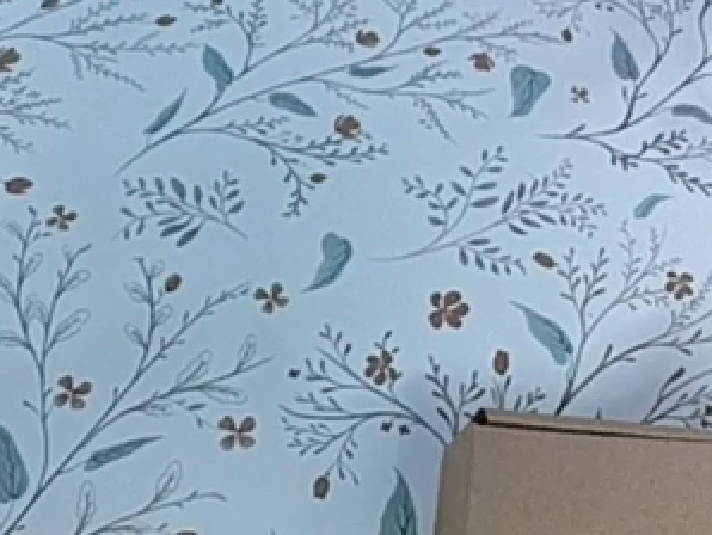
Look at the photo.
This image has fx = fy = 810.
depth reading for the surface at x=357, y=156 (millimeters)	344
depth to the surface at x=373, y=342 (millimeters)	307
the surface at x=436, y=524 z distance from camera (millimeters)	270
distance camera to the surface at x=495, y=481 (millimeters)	235
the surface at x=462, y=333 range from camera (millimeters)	313
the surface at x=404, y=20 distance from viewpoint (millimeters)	384
